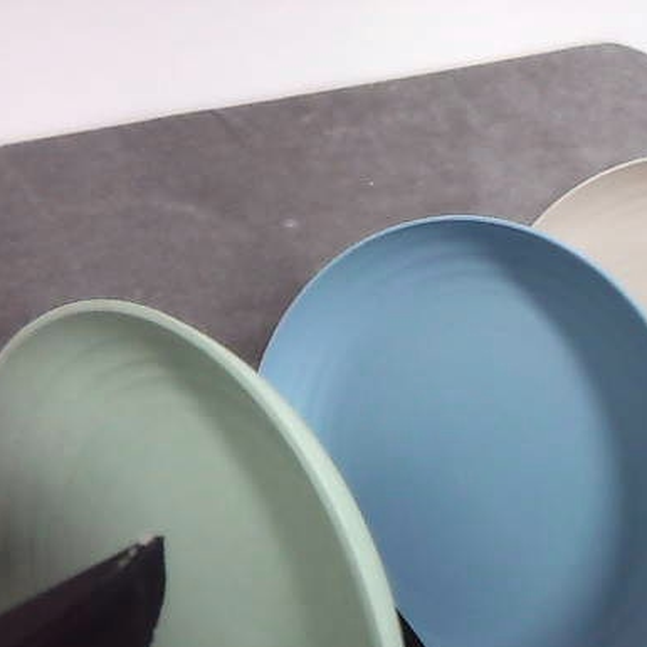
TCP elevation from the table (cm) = 23.1
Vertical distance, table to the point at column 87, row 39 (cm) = 6.6
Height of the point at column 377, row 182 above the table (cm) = 0.0
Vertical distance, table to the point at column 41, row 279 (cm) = 0.0
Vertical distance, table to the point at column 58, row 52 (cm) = 6.0
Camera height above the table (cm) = 34.6
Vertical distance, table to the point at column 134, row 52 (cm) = 5.3
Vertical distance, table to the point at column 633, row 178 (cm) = 14.4
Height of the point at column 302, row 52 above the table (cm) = 3.6
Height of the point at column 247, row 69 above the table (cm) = 2.8
